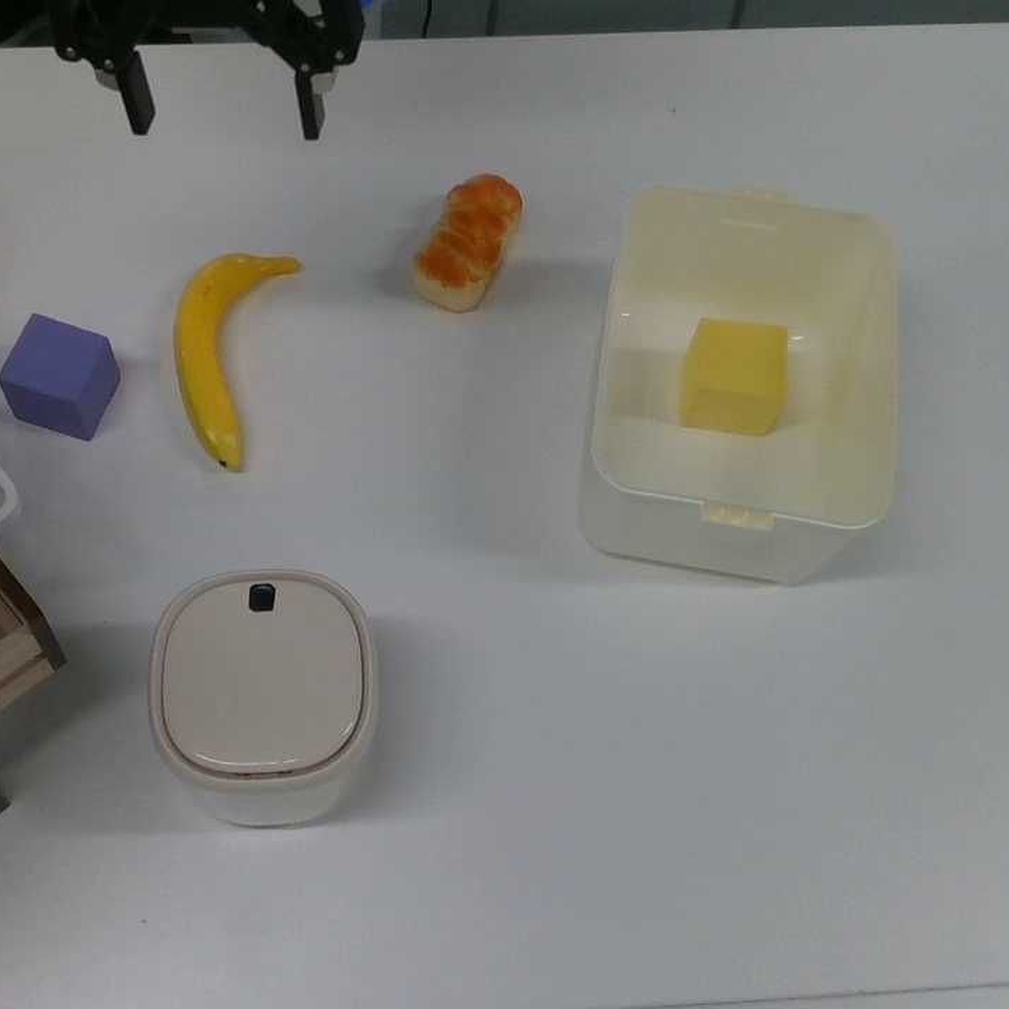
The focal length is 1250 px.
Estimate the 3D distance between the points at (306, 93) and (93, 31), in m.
0.112
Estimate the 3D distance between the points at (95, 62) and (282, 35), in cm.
10.3
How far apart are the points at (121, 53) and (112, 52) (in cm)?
0.4
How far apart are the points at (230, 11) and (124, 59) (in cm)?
6.8
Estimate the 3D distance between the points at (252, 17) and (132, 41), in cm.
6.4
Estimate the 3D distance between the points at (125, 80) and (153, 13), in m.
0.050
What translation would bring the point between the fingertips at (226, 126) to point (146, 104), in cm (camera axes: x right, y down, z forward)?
-4.2, -1.2, 0.1
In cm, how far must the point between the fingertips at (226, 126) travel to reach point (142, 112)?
4.4
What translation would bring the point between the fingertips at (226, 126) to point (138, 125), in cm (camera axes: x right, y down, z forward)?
-4.5, 0.1, -0.6
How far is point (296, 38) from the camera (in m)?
0.614
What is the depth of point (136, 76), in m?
0.641
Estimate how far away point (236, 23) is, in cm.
58.5
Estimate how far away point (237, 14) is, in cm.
58.1
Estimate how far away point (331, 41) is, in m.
0.590
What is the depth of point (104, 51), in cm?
61.4
